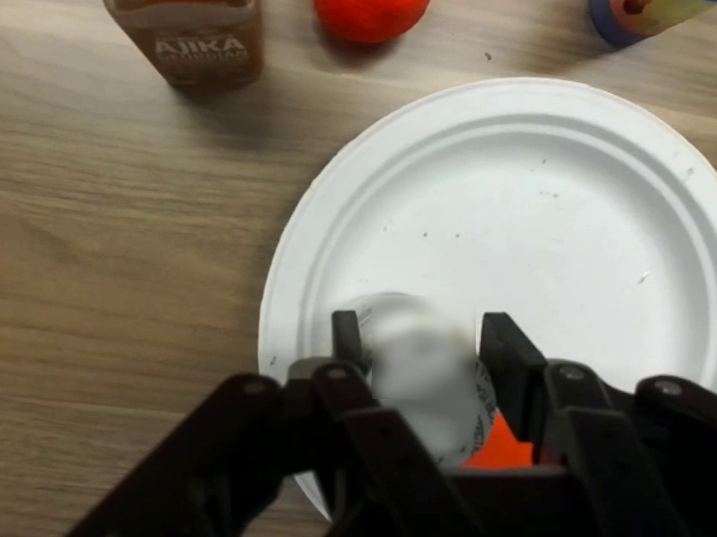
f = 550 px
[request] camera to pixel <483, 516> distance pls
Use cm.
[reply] 8.7
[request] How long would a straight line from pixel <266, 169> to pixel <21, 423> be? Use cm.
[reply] 15.2
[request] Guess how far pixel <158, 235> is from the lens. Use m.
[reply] 0.227
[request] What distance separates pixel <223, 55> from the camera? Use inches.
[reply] 7.2
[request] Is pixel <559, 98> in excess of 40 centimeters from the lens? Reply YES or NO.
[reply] NO
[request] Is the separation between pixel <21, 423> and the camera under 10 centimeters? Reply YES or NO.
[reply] NO
